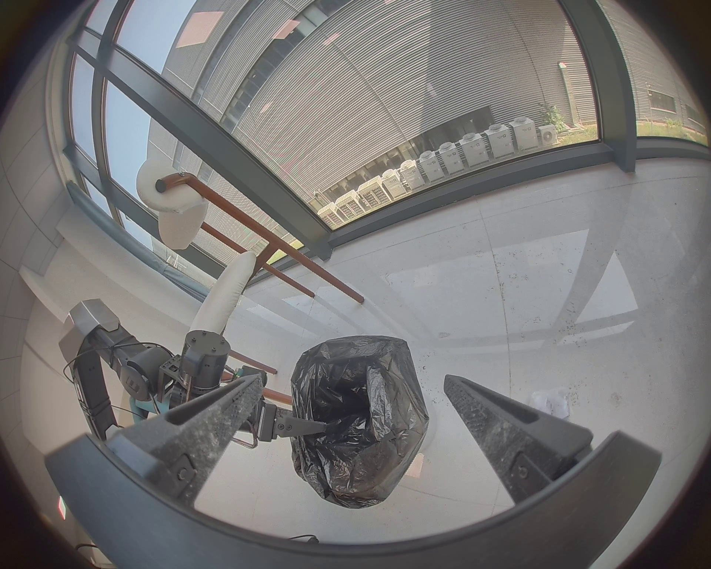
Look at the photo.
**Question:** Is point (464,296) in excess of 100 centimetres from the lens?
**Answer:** No

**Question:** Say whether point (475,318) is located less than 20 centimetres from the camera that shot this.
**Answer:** No

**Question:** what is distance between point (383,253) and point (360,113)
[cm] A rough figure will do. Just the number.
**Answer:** 56

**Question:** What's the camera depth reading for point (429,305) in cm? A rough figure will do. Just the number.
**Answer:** 55

